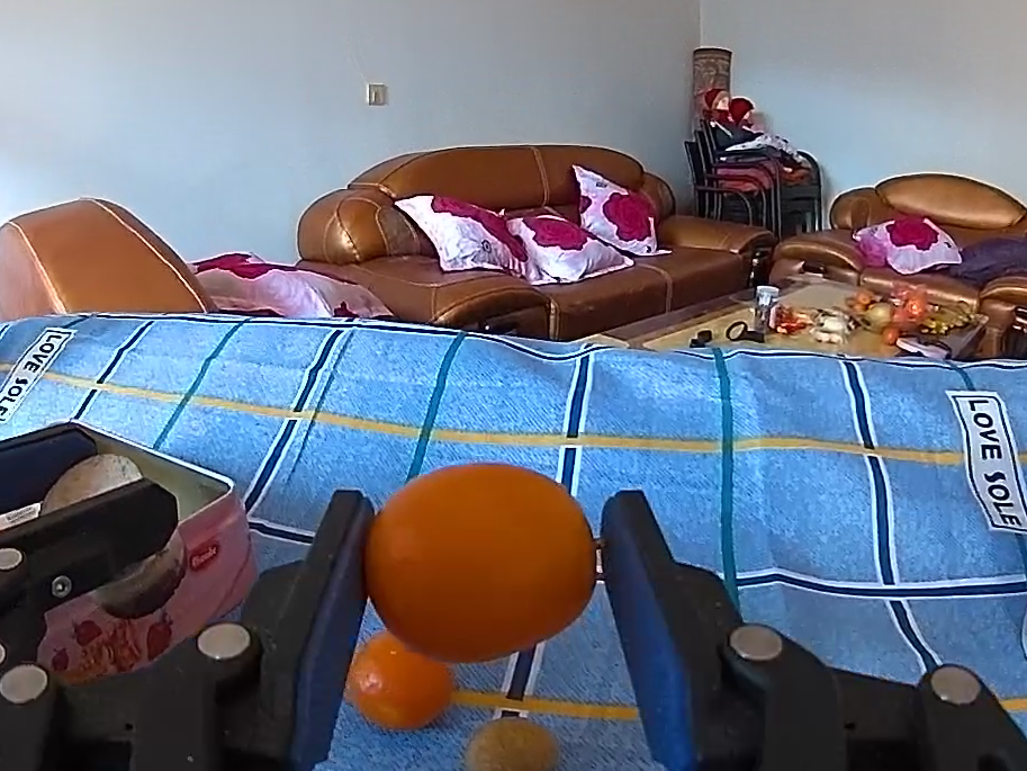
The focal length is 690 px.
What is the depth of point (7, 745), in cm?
5.2
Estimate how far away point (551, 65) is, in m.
3.36
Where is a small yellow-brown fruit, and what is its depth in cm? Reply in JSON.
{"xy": [509, 756], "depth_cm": 17.1}
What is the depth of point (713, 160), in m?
3.76
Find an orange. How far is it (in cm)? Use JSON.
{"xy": [477, 564], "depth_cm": 10.4}
